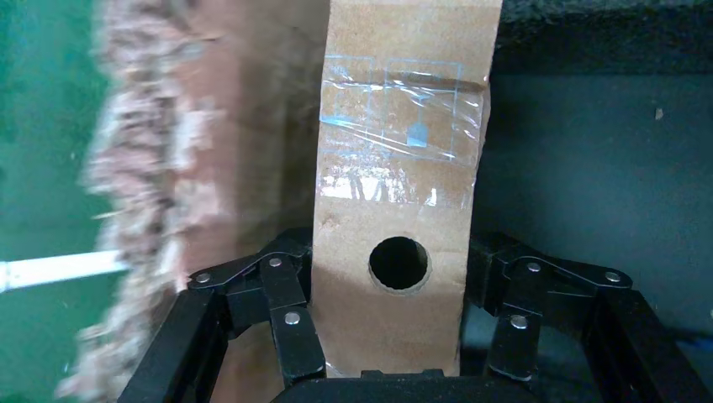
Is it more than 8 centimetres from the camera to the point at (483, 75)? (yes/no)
yes
